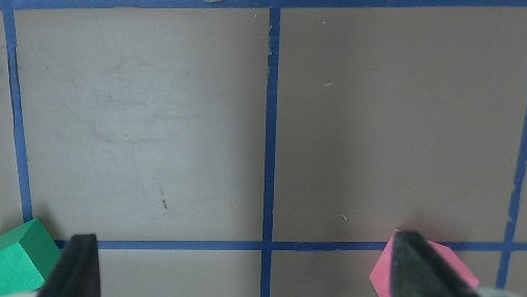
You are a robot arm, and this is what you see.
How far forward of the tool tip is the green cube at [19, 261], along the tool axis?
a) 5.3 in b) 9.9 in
b
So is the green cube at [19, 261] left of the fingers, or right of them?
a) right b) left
b
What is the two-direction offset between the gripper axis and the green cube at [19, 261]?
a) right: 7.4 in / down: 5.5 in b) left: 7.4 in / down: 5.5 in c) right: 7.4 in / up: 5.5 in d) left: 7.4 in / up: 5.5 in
b
